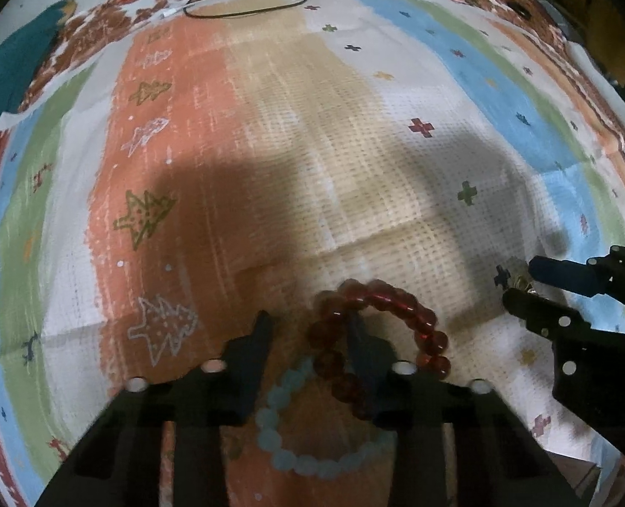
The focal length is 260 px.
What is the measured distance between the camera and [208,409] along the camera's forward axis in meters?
0.060

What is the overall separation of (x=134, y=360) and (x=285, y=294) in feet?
0.289

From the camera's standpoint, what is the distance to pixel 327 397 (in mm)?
107

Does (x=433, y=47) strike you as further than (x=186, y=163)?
Yes

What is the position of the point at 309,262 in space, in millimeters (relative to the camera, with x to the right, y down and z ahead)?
(-1, 4, 127)

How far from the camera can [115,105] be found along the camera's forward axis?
159mm

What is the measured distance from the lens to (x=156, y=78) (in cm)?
16.9

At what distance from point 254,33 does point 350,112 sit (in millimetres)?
157

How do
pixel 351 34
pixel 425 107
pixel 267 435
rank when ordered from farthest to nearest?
pixel 351 34 → pixel 425 107 → pixel 267 435

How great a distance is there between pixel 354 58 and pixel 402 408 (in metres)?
0.243

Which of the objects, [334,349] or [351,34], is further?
[351,34]

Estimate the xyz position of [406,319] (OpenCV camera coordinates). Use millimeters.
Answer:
(45, 32, 119)

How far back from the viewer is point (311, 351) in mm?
114

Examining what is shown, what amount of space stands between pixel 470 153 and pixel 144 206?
21.4 centimetres

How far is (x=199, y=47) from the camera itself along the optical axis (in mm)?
184

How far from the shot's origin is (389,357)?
8.3 cm

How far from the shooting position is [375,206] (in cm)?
13.7

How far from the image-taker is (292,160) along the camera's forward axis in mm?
144

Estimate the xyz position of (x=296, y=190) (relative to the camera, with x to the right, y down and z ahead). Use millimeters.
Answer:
(-9, -34, 138)

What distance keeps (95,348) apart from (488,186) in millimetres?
260

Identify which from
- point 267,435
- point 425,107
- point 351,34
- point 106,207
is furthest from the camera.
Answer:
point 351,34

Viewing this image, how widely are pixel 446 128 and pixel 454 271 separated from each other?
4.19 inches

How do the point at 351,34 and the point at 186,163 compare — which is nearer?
the point at 186,163
